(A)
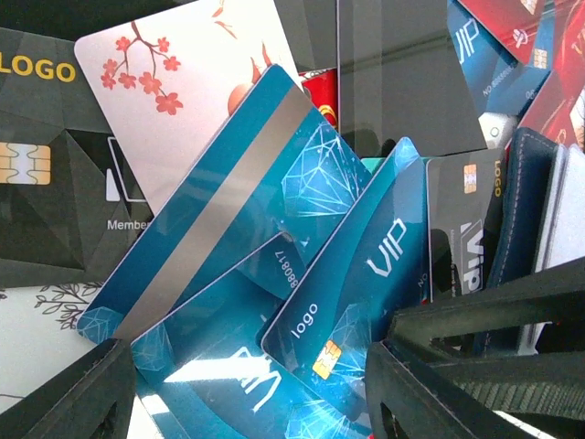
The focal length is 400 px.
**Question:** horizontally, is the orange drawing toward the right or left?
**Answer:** Left

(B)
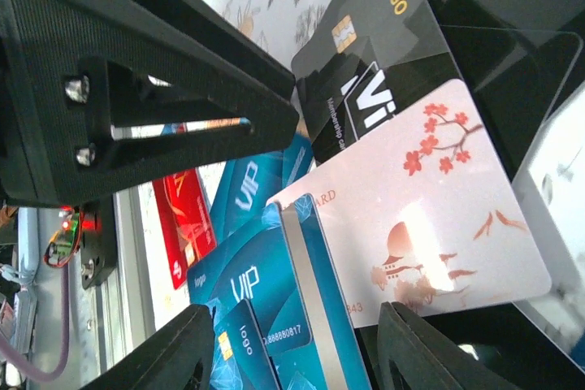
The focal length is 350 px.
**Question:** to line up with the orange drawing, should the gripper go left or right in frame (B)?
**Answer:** Right

